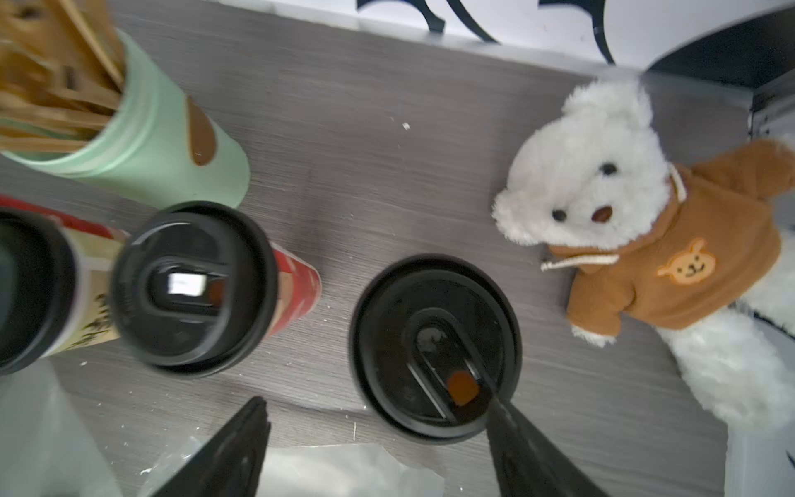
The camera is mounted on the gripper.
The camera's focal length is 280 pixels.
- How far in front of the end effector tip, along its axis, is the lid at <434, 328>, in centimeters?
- Estimated 4 centimeters.
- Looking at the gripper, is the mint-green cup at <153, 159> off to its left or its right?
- The answer is left.
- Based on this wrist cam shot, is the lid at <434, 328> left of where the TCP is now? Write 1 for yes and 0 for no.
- 0
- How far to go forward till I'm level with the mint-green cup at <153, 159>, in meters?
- About 0.16 meters along the axis.
